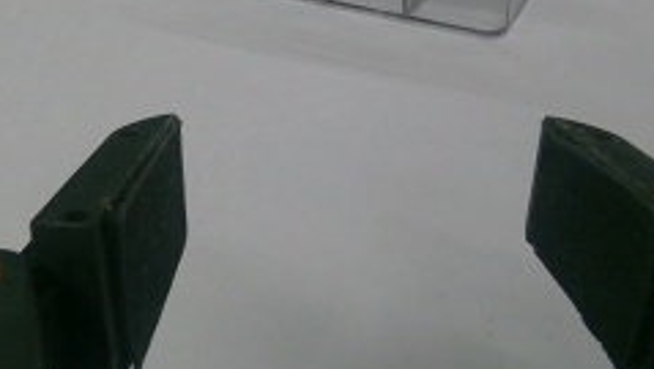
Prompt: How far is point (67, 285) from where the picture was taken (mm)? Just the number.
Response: 71

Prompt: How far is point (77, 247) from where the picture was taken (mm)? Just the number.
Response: 69

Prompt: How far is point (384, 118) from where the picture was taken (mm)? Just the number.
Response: 216

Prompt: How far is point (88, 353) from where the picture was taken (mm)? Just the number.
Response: 74

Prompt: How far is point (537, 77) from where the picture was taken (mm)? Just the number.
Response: 223

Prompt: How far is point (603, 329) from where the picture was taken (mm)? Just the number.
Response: 85

